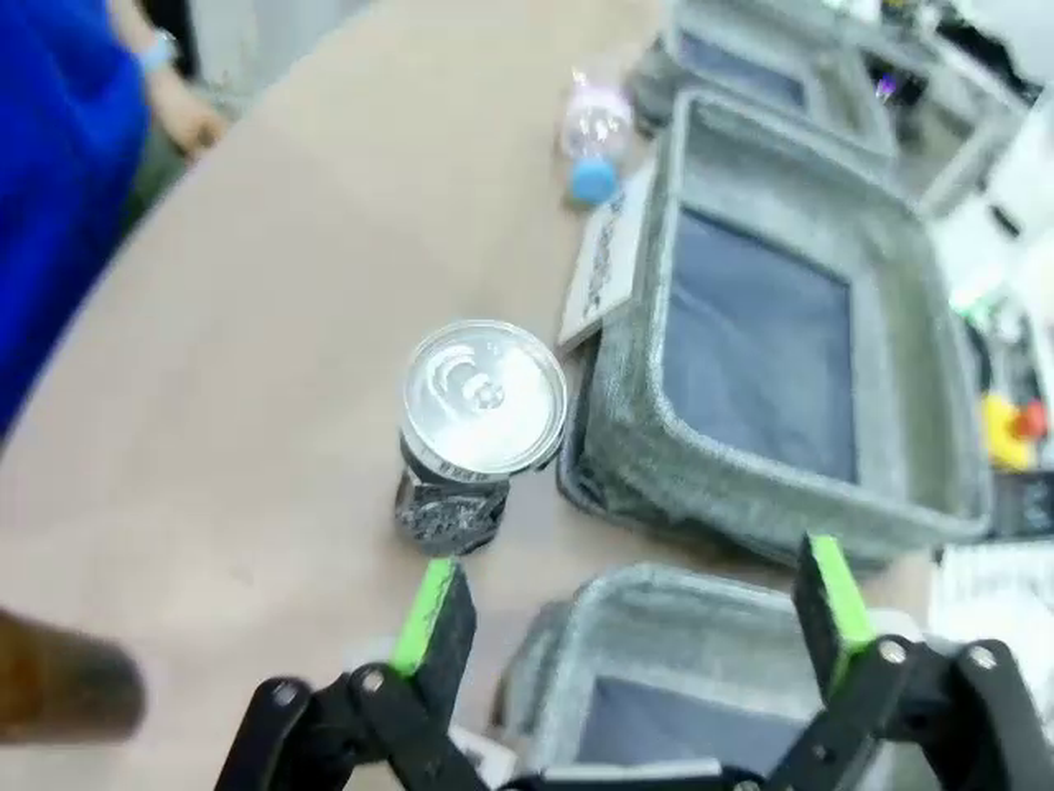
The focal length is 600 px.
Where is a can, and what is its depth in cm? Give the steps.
Position in the image: (485, 391)
Opposite edges: (400, 433), (558, 444)
Apparent size = √((558 − 400)² + (444 − 433)²) = 158 px
Actual size ≈ 5.0 cm
Distance from the camera = focal length × actual size / apparent size = 600 × 5.0 / 158 = 19.0 cm
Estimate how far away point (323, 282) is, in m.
0.353
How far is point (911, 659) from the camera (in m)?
0.081
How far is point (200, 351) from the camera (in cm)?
31.7
